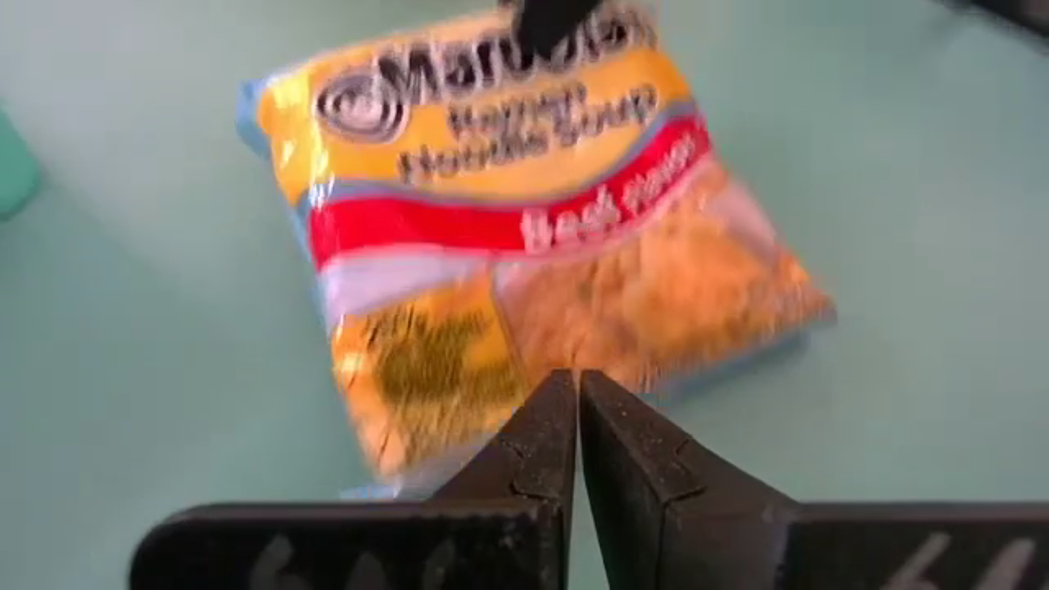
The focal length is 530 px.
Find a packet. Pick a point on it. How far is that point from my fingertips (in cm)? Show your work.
Where the fingertips would meet: pixel (578, 393), depth ≈ 11.0 cm
Packet: pixel (536, 235), depth ≈ 12.5 cm
Forward = object depth − fingertip depth = 12.5 − 11.0 = 1.5 cm
Right of the fingertips ≈ -0.8 cm
Down from the fingertips ≈ -3.4 cm
Straight-line distance = √(forward² + right² + down²) = √(1.5² + (-0.8)² + (-3.4)²) = 3.8 cm
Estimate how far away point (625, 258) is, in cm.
12.7
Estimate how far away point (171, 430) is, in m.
0.133
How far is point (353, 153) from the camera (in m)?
0.124
